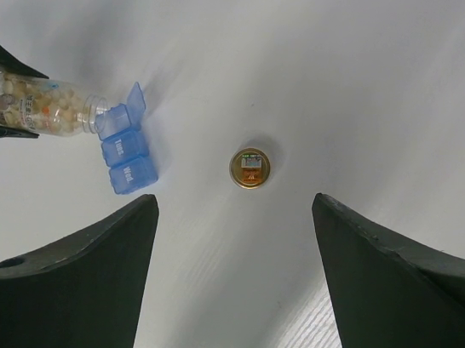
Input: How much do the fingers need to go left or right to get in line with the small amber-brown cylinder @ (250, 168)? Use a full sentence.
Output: The side-to-side move that centers the gripper on the small amber-brown cylinder @ (250, 168) is 0.5 inches right.
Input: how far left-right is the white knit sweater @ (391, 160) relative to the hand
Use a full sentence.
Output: This photo doesn't show any white knit sweater.
